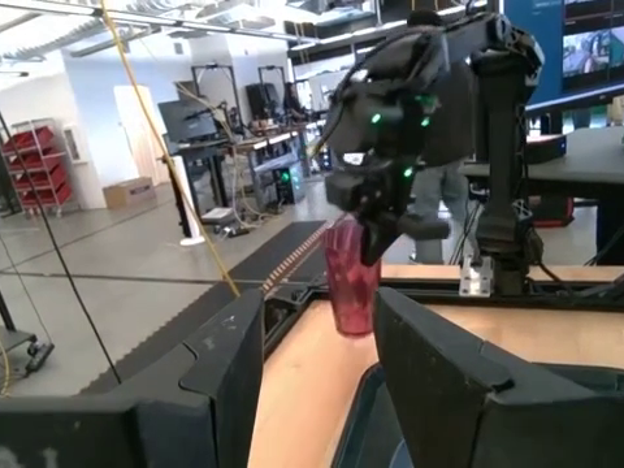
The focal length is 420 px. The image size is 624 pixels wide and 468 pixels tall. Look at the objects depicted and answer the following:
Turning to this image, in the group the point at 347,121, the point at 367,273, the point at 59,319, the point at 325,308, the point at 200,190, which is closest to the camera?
the point at 347,121

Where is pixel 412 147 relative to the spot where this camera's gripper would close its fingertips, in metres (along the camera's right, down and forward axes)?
(0.109, -0.117, 0.370)

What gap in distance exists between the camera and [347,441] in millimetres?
475

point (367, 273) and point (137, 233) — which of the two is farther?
point (137, 233)

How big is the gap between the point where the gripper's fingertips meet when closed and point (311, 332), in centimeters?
67.0

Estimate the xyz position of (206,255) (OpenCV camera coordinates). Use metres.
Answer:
(-0.992, 0.201, 3.875)

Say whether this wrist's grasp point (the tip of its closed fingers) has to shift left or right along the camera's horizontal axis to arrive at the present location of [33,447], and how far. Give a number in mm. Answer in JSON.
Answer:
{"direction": "left", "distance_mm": 27}

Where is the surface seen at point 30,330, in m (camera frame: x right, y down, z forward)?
(-1.960, 0.675, 2.781)

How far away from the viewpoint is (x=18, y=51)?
198.53 inches

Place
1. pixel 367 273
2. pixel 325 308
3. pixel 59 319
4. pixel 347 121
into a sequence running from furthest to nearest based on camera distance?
pixel 59 319, pixel 325 308, pixel 367 273, pixel 347 121

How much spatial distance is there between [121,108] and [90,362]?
4.528 m

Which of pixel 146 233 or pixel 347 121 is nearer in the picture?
pixel 347 121

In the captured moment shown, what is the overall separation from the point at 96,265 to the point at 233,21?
11.824 feet

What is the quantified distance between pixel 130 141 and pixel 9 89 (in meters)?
1.657

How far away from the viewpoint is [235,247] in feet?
12.849

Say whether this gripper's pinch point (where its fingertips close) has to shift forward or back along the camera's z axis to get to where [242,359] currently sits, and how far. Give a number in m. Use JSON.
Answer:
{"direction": "back", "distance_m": 0.040}

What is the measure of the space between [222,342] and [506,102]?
0.685 meters

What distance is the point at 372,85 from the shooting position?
47.5 centimetres

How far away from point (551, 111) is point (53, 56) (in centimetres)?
622.8

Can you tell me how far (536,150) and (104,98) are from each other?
19.637ft

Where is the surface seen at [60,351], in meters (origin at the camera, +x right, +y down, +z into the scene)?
(-1.551, 0.726, 2.475)

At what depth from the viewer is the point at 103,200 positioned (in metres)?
5.893

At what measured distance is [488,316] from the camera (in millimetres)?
732

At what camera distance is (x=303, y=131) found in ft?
18.143

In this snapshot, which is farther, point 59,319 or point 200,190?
point 200,190

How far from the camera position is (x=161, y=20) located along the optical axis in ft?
16.812

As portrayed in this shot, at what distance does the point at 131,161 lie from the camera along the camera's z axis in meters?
6.003
